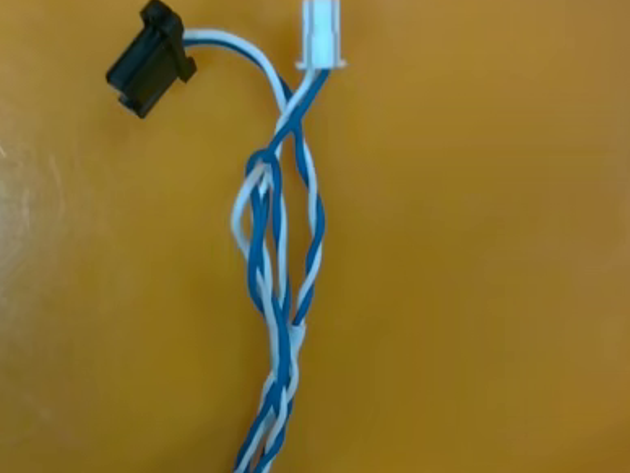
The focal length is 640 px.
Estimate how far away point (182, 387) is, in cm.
10.7
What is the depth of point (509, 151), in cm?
9.0
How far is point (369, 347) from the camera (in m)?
0.103
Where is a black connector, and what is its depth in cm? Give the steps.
Position in the image: (146, 57)
Opposite edges: (117, 92), (182, 26)
Span in pixels = √((182 - 117)² + (92 - 26)²) = 93 px
Actual span ≈ 1.1 cm
Depth = focal length · actual span / span in pixels = 640 · 1.1 / 93 = 7.6 cm
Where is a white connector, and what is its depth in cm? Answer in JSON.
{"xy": [322, 30], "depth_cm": 7.7}
